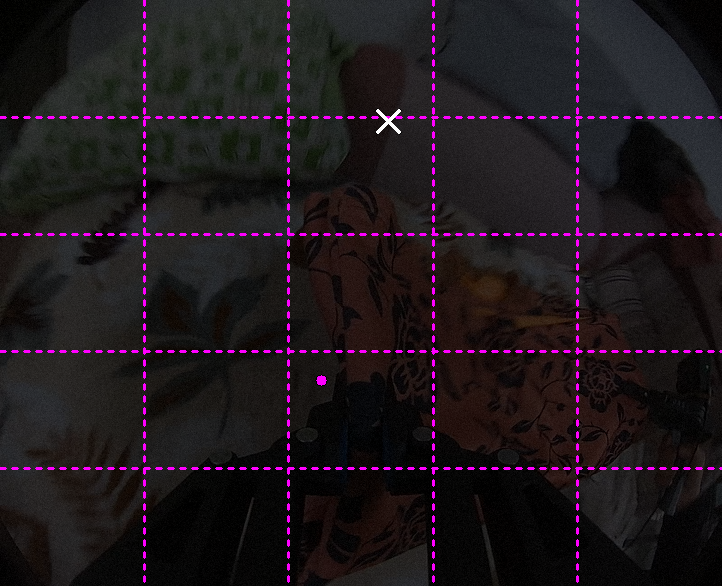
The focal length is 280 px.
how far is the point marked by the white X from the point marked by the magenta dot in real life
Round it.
37 cm
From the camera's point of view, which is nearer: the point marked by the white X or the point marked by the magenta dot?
the point marked by the magenta dot
